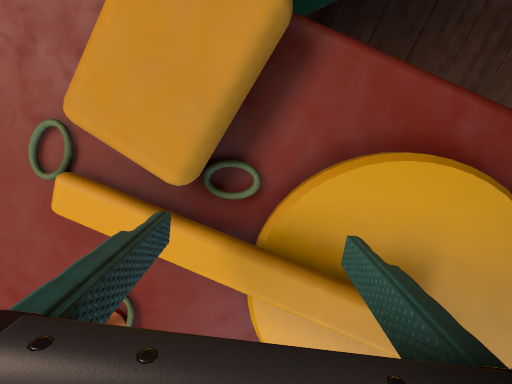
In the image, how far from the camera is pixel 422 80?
0.870 feet

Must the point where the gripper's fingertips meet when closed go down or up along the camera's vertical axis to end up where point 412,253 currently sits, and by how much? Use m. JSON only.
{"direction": "down", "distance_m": 0.027}

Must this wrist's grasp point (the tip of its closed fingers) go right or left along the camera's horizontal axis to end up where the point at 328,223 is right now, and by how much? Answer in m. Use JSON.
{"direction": "right", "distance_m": 0.072}

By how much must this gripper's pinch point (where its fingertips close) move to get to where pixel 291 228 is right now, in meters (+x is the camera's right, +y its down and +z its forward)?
(0.035, 0.003, 0.081)

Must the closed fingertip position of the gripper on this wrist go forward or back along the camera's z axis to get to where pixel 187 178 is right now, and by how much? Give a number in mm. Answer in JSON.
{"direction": "forward", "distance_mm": 54}

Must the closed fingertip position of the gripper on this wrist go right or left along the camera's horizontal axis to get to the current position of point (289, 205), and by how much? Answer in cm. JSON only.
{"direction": "right", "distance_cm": 3.3}

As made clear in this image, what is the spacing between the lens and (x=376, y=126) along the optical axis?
0.28 metres

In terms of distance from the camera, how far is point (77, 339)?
6.5 centimetres

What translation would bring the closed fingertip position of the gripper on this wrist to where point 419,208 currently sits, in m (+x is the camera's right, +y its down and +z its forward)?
(0.157, -0.019, 0.064)

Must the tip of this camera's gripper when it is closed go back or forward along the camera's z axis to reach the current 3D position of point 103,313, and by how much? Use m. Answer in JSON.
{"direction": "back", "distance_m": 0.089}

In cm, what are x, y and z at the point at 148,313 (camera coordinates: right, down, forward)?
(-13.6, 15.4, 35.1)

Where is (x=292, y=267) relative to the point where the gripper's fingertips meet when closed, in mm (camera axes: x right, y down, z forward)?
(34, 39, 64)

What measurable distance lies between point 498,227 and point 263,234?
227mm

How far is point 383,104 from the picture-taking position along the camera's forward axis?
0.27m

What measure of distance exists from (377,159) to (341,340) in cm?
20.2

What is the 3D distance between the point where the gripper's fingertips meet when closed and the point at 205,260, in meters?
0.10

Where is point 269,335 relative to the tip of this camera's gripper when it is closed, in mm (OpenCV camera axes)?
(14, 128, 110)

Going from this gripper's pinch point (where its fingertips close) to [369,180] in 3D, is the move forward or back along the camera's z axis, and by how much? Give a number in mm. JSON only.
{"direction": "forward", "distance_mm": 63}

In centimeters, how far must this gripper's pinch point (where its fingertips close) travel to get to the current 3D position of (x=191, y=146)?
10.3

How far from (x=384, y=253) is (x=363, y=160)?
0.320 ft
